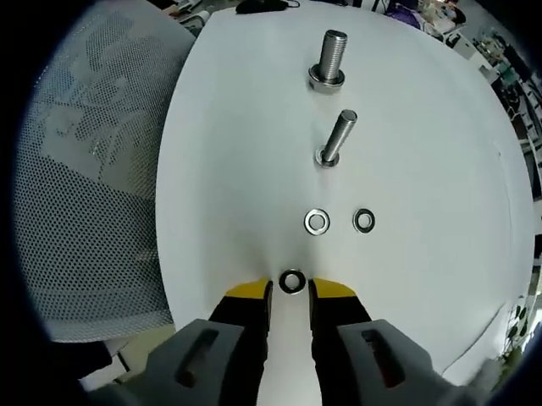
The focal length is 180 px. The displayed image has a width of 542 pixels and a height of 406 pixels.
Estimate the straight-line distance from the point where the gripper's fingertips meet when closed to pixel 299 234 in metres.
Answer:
0.031

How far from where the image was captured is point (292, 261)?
0.128 meters

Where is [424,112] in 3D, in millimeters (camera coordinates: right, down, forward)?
(183, -116, 154)

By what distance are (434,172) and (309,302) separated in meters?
0.180

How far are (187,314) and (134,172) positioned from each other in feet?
0.533

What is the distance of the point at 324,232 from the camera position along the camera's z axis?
13.0 cm

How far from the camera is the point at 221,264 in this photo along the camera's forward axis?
0.420 ft

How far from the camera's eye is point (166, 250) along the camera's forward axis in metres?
0.129

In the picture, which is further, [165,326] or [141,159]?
[141,159]

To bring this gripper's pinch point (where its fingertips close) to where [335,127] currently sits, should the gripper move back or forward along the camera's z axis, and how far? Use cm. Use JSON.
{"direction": "back", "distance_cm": 3.4}

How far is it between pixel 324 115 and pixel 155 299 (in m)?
0.240

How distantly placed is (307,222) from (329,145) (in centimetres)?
5.7

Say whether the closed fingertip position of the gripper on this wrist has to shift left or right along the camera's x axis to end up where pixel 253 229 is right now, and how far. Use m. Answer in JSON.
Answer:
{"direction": "left", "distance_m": 0.033}

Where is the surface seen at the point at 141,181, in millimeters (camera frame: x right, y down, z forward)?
(-157, -22, 150)

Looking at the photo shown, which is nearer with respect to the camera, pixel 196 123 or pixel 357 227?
pixel 357 227

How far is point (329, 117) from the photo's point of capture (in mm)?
149

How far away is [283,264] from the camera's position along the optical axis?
0.128m

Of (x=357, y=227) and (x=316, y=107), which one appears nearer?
(x=357, y=227)

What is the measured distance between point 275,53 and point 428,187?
23.9 cm

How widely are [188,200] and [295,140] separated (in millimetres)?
105

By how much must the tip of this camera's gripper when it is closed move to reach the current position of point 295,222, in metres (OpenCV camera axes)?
(-0.002, -0.040, 0.006)

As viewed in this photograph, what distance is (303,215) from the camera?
0.134 meters

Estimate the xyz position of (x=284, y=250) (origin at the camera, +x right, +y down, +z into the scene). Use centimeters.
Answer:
(0.1, 3.7, 12.9)

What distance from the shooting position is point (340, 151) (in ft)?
0.469

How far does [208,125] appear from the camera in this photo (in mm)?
151
